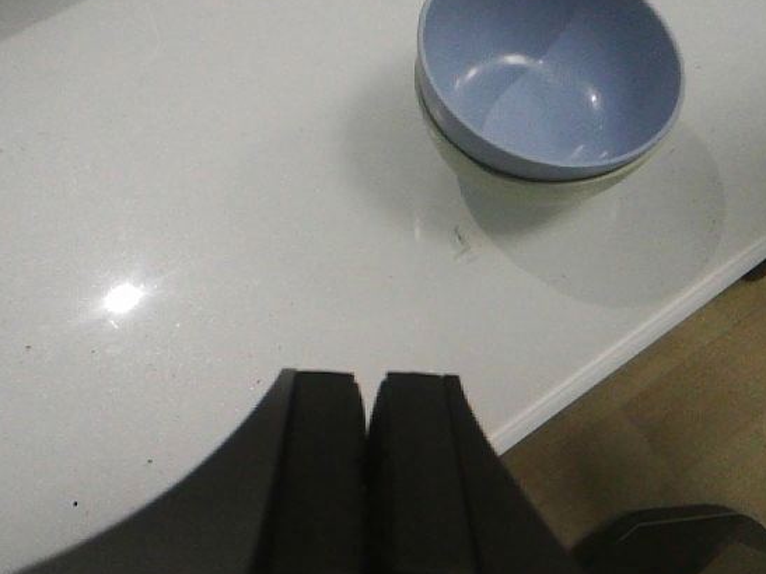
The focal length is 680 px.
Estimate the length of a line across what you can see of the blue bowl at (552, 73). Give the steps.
Actual span ≈ 13.3 cm
Opposite edges: (418, 71), (682, 71)
Span in pixels = 682 − 418 = 264 px
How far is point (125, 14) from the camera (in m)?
0.461
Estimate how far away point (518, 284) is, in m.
0.363
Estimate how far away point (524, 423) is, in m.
0.334
